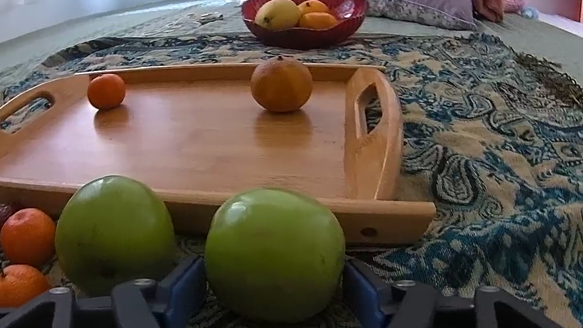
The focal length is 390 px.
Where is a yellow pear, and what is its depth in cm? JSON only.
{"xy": [278, 13], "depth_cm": 57.3}
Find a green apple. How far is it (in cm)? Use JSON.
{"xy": [275, 246], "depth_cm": 12.3}
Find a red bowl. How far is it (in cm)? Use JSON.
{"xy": [346, 4], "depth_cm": 62.5}
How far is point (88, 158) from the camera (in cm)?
27.4
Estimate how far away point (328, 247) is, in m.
0.125
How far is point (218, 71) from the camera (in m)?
0.406
